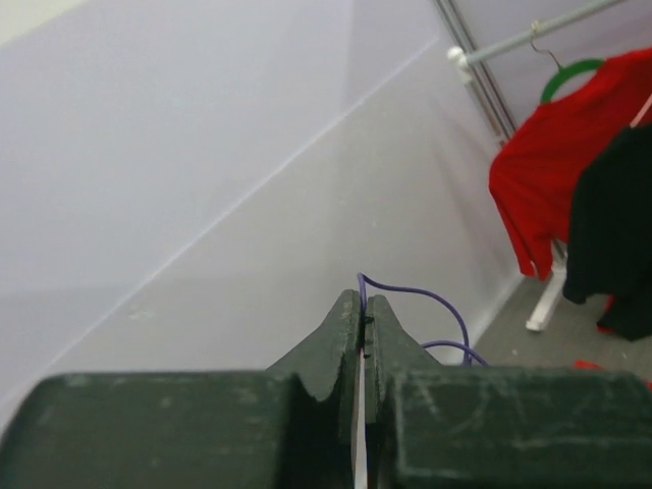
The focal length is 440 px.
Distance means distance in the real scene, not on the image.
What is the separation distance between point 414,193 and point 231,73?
419 mm

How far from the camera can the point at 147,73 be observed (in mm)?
683

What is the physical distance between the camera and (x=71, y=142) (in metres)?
0.645

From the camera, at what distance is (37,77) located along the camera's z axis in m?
0.625

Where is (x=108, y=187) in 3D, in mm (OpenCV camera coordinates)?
(-313, -82, 668)

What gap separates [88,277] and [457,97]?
796 mm

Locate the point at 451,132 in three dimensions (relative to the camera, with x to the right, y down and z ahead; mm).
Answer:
(280, -248, 956)

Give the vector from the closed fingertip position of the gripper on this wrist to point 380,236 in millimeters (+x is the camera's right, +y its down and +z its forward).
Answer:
(100, -34, 735)

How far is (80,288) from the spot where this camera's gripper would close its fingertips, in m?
0.626

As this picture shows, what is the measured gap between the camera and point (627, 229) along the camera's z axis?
65.7cm

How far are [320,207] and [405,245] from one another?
0.211 m

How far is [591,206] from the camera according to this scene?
0.637 m

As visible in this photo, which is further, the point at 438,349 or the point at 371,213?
the point at 438,349

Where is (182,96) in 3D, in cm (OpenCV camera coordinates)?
(-22.0, -23.0, 70.7)

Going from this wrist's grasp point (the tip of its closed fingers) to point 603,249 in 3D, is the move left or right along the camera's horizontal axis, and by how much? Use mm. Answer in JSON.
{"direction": "right", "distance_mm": 441}

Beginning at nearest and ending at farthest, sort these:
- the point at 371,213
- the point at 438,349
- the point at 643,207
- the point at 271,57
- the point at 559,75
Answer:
the point at 643,207 → the point at 559,75 → the point at 271,57 → the point at 371,213 → the point at 438,349

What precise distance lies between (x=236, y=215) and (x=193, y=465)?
2.422 feet

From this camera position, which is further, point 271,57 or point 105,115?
point 271,57

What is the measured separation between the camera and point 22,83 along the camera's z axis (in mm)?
618

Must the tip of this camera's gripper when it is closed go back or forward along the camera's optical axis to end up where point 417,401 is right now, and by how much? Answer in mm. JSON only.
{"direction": "back", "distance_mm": 115}

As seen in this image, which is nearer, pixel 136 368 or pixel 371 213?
pixel 136 368

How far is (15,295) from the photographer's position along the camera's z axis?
24.65 inches

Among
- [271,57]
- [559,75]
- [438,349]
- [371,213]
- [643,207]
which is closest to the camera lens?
[643,207]

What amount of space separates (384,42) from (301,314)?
1.830ft

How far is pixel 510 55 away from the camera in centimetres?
89.2

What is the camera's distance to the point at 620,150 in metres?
0.579

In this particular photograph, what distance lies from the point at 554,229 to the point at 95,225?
2.615ft
